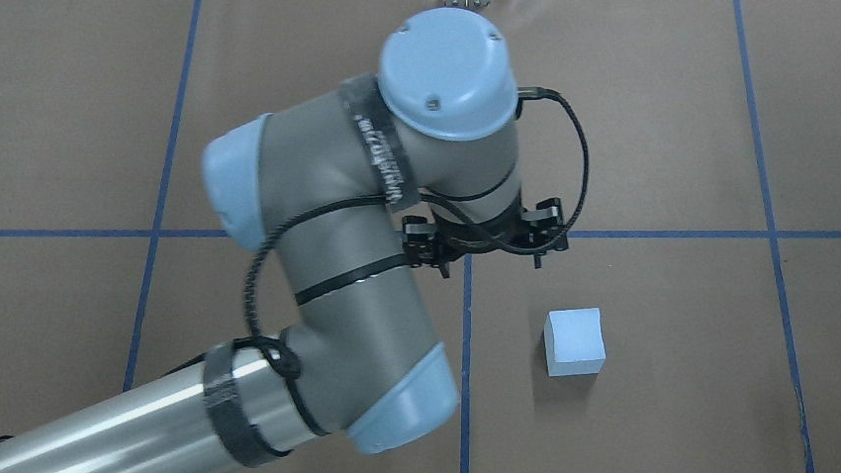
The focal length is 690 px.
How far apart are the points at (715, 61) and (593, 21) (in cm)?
18.9
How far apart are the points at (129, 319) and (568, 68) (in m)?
0.68
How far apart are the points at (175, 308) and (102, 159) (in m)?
0.25
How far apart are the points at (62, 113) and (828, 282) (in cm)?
105.0
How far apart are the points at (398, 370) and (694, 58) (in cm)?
80.0
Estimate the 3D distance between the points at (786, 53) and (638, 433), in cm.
61.7
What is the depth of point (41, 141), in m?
0.94
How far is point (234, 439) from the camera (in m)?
0.42
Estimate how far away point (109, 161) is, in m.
0.93
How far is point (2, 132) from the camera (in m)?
0.94
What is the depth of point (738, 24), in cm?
102.7
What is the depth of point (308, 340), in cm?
42.2
